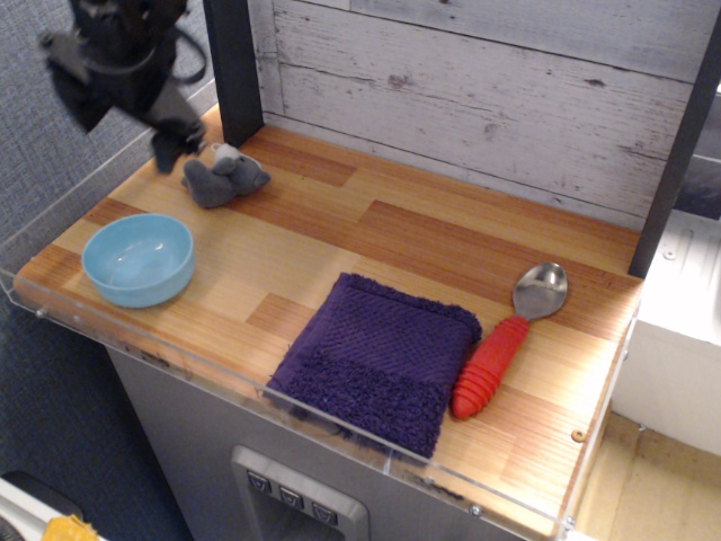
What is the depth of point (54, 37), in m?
0.382
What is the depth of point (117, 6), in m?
0.288
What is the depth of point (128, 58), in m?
0.339
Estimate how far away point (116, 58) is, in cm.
33.3
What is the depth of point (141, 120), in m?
0.403
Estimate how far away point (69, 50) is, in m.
0.382
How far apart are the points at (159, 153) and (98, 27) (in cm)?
10.2
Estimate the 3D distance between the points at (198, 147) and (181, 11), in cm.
8.5
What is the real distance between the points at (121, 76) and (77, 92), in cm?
6.4
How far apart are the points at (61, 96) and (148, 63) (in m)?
0.078
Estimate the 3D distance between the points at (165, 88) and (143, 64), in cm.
4.4
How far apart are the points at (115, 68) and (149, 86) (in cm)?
4.4
